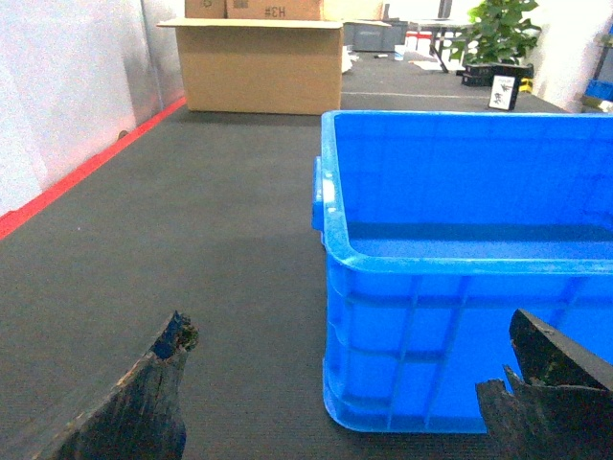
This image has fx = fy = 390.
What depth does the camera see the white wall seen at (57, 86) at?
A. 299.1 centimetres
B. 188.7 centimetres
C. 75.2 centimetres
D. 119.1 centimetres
C
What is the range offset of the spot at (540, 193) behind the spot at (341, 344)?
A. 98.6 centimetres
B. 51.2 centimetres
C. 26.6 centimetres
C
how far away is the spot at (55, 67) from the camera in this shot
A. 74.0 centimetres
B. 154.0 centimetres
A
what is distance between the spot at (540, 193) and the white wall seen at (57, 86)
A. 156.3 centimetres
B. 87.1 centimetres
B
